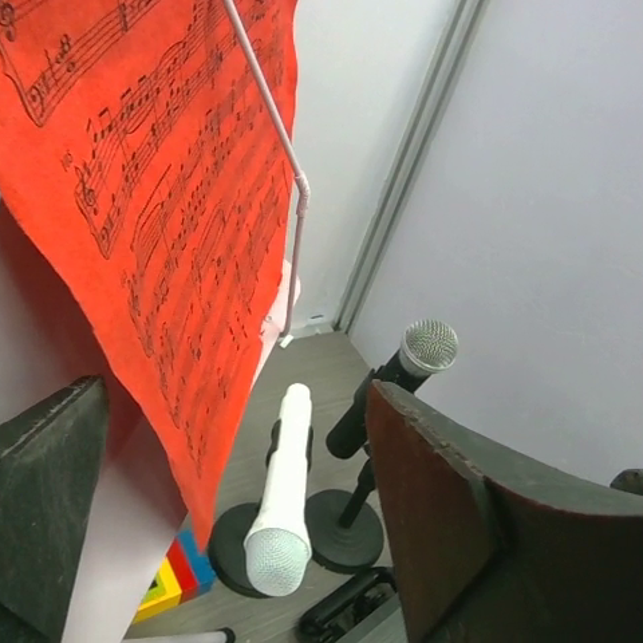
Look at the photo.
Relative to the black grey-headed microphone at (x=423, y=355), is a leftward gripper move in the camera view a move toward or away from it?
away from

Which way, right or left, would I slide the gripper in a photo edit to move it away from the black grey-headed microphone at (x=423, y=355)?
left

